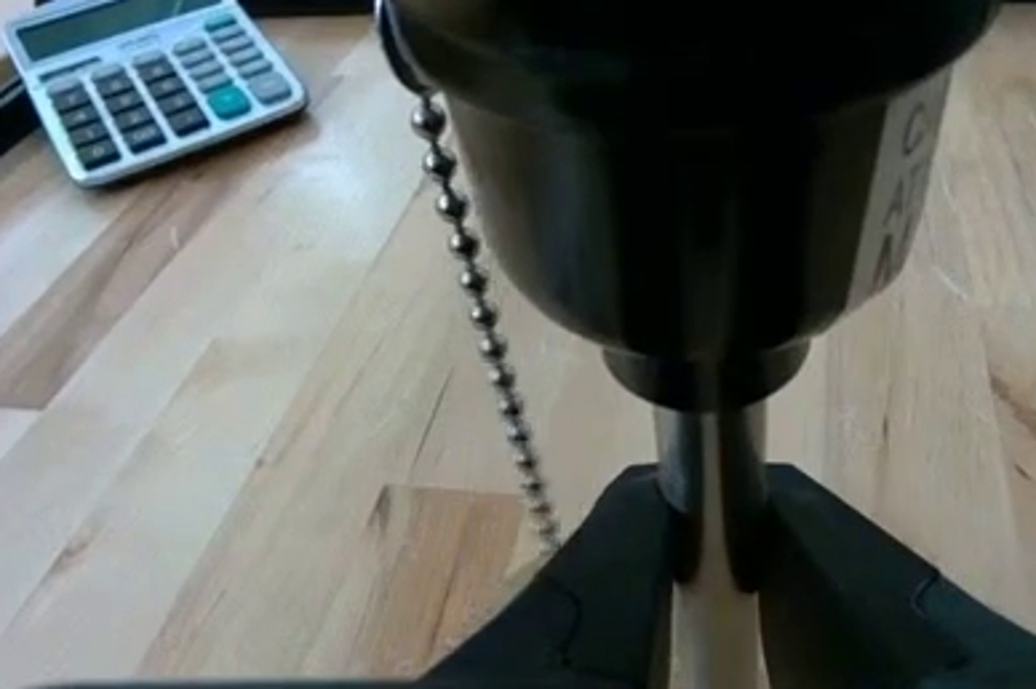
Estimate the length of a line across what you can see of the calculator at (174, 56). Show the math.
Real size: about 11.9 cm
Edges: (38, 111), (254, 25)
Size in the image = sqrt((254 - 38)^2 + (111 - 25)^2) = 232 px
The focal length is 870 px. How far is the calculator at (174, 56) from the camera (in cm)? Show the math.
Distance = focal length * real size / size in the image = 870 * 11.9 / 232 = 44.6 cm
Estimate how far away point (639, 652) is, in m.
0.061
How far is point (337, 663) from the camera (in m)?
0.228
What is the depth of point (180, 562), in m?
0.256
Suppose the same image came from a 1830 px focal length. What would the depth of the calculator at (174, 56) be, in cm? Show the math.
Distance = focal length * real size / size in the image = 1830 * 11.9 / 232 = 93.9 cm
